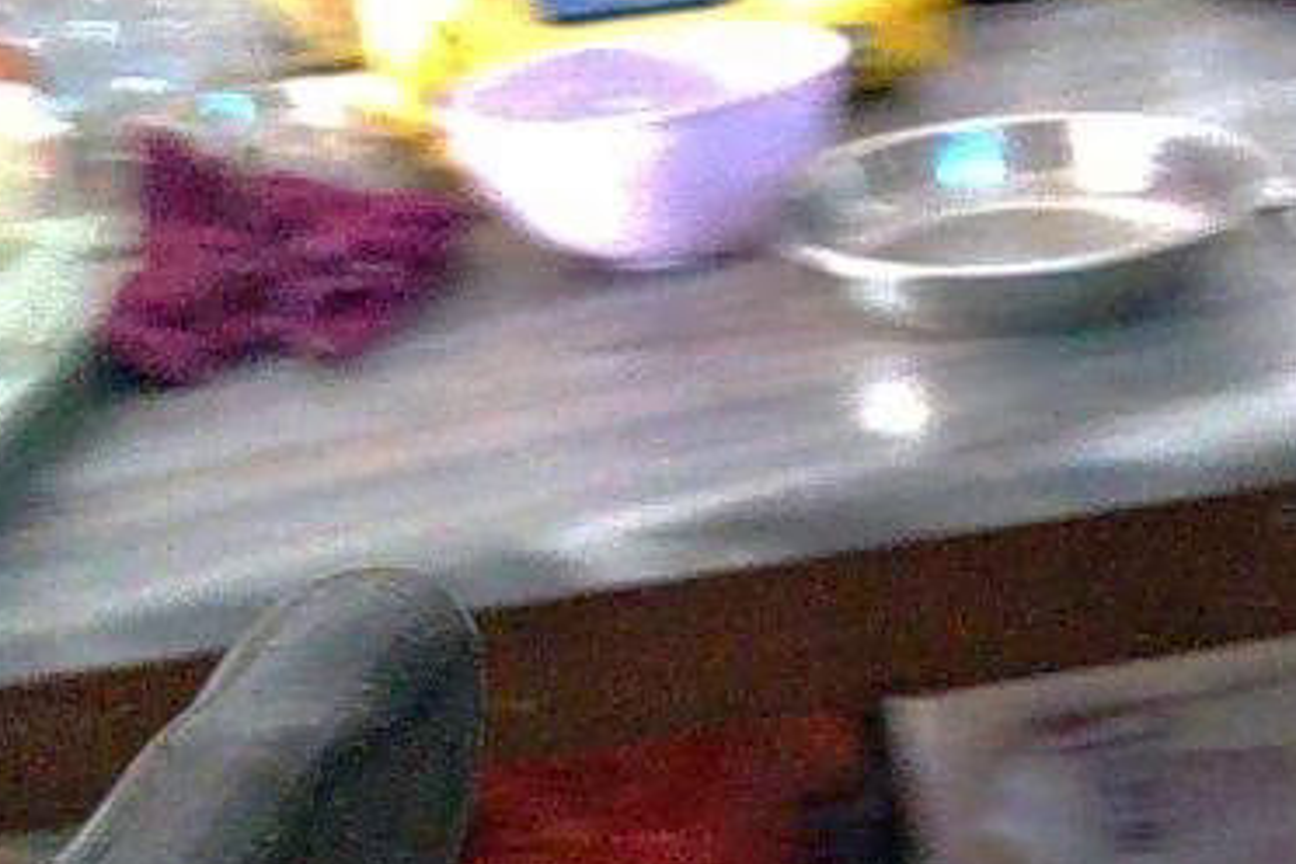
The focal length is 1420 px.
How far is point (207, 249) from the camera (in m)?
0.510
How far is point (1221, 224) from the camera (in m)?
0.419
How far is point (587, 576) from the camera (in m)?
0.359
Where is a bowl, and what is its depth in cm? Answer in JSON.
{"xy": [646, 151], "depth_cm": 45.8}
